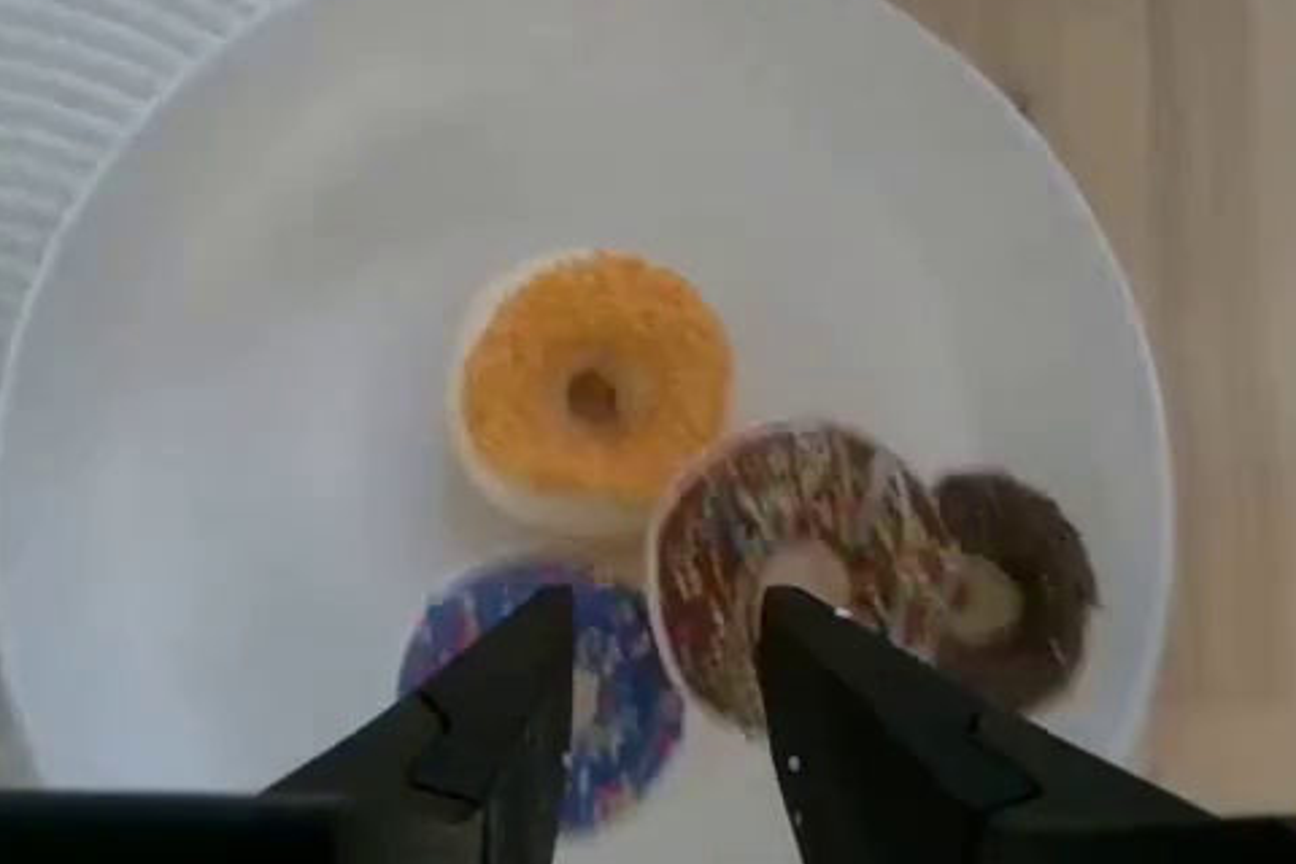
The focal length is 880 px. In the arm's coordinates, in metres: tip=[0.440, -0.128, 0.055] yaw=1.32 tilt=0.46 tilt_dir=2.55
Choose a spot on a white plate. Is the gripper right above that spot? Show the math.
White plate: at (444, 128)
Where the gripper would land: (603, 605)
Error right in the image ≈ -0.027 m
Error up in the image ≈ 0.083 m
Image right, in the arm's axes = (cos(yaw), sin(yaw)) = (cos(1.32), sin(1.32)) = (0.248, 0.969)
Image up, in the arm's axes = (-sin(yaw), cos(yaw)) = (-0.969, 0.248)
Move = error right × image right + error up × image up = -0.027 × (0.248, 0.969) + 0.083 × (-0.969, 0.248) = (-0.087, -0.006) m
New position = tip + move = (0.440, -0.128) + (-0.087, -0.006) = (0.353, -0.134) m
Distance to move = √((-0.087)² + (-0.006)²) = 0.087 m
Lined up (within 0.02 m)? 0.087 ≥ 0.02, so no
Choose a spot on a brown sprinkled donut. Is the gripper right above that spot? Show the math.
Brown sprinkled donut: at (1008, 522)
Where the gripper would land: (603, 605)
Error right in the image ≈ 0.068 m
Error up in the image ≈ 0.013 m
Image right, in the arm's axes = (cos(yaw), sin(yaw)) = (cos(1.32), sin(1.32)) = (0.248, 0.969)
Image up, in the arm's axes = (-sin(yaw), cos(yaw)) = (-0.969, 0.248)
Move = error right × image right + error up × image up = 0.068 × (0.248, 0.969) + 0.013 × (-0.969, 0.248) = (0.004, 0.069) m
New position = tip + move = (0.440, -0.128) + (0.004, 0.069) = (0.444, -0.059) m
Distance to move = √(0.004² + 0.069²) = 0.069 m
Lined up (within 0.02 m)? 0.069 ≥ 0.02, so no
